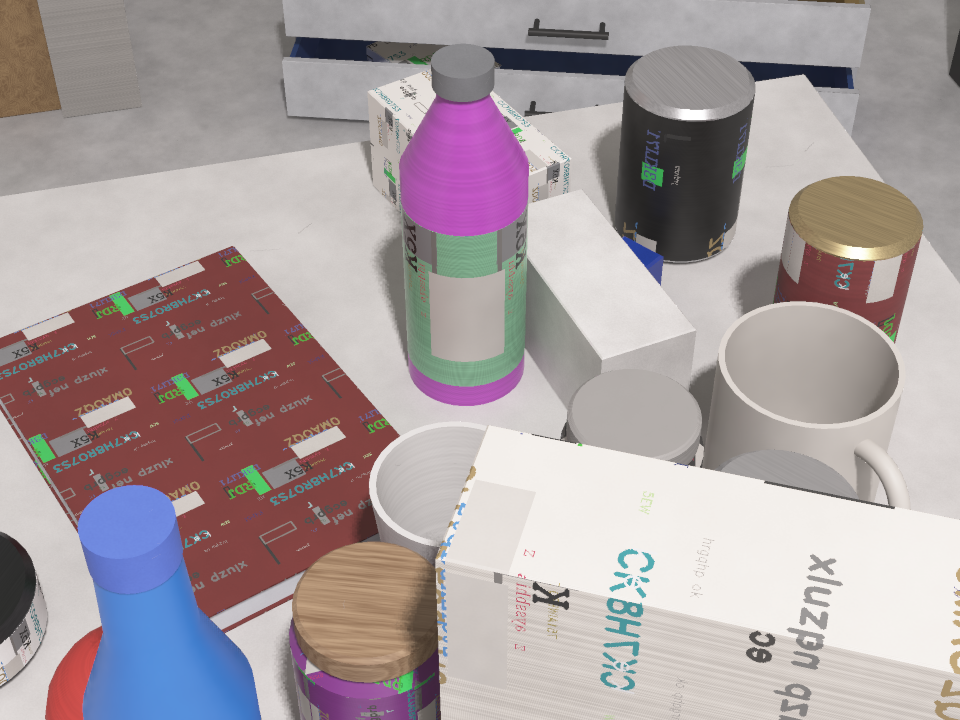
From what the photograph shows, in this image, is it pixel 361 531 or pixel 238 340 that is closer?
pixel 361 531

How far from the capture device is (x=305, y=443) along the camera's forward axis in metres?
0.799

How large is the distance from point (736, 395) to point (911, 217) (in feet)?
0.448

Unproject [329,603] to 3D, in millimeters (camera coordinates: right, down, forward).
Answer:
(-58, 94, 599)

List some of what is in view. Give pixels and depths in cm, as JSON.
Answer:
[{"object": "jar", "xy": [367, 635], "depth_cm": 58.8}, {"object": "bottle", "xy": [464, 237], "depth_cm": 76.2}]

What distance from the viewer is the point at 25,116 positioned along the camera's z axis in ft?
7.692

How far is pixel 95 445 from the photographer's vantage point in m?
0.799

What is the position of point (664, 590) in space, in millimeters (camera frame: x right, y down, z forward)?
(56, 70, 471)

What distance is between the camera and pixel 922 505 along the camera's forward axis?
790 millimetres

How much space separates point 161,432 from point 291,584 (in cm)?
12.0

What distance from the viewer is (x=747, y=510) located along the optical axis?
49.4cm

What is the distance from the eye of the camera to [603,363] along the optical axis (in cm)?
77.4

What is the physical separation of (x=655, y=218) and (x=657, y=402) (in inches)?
10.33

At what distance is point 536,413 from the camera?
839 millimetres

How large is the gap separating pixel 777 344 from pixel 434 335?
0.177m

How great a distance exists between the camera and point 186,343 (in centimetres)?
85.5

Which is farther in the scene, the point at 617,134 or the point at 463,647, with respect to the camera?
the point at 617,134

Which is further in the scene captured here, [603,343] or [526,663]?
[603,343]
